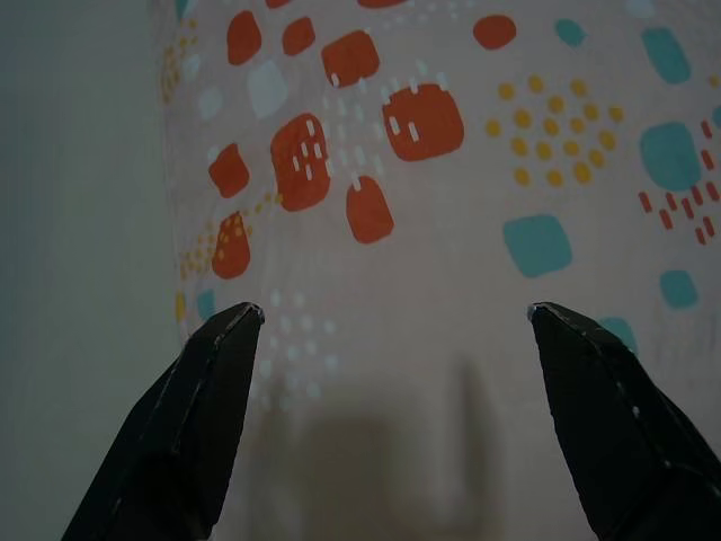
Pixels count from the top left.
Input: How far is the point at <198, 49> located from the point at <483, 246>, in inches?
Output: 8.2 inches.
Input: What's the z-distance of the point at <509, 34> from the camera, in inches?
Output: 8.3 inches.
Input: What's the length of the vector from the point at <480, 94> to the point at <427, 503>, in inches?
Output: 7.0 inches.
